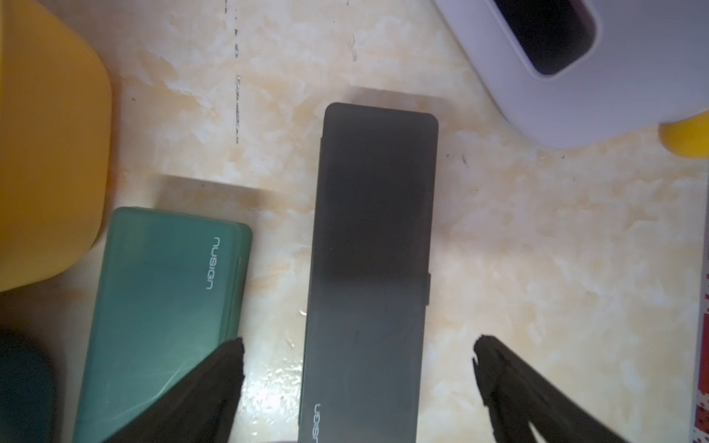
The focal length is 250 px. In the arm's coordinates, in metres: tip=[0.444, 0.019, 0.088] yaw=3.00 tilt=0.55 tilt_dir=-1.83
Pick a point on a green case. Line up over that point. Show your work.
Green case: at (175, 259)
Spot straight below the gripper: (352, 319)
Offset right in the picture ~ -0.098 m
Offset up in the picture ~ 0.031 m
Picture right, in the arm's axes = (cos(yaw), sin(yaw)) = (cos(3.00), sin(3.00)) = (-0.990, 0.141)
Picture up, in the arm's axes = (-sin(yaw), cos(yaw)) = (-0.141, -0.990)
Move = offset right * picture right + offset up * picture up = -0.098 * (-0.990, 0.141) + 0.031 * (-0.141, -0.990) = (0.093, -0.045) m
New position = tip + move = (0.444, 0.019) + (0.093, -0.045) = (0.537, -0.026) m
Distance to move = sqrt(0.093**2 + (-0.045)**2) = 0.103 m
Lined up to begin with (within 0.02 m)? 0.103 >= 0.02, so no
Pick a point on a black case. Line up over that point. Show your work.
Black case: at (367, 300)
Spot straight below the gripper: (352, 319)
Offset right in the picture ~ 0.009 m
Offset up in the picture ~ 0.010 m
Picture right, in the arm's axes = (cos(yaw), sin(yaw)) = (cos(3.00), sin(3.00)) = (-0.990, 0.141)
Picture up, in the arm's axes = (-sin(yaw), cos(yaw)) = (-0.141, -0.990)
Move = offset right * picture right + offset up * picture up = 0.009 * (-0.990, 0.141) + 0.010 * (-0.141, -0.990) = (-0.010, -0.009) m
New position = tip + move = (0.444, 0.019) + (-0.010, -0.009) = (0.434, 0.010) m
Distance to move = sqrt((-0.010)**2 + (-0.009)**2) = 0.013 m
Lined up to begin with (within 0.02 m)? 0.013 < 0.02, so yes
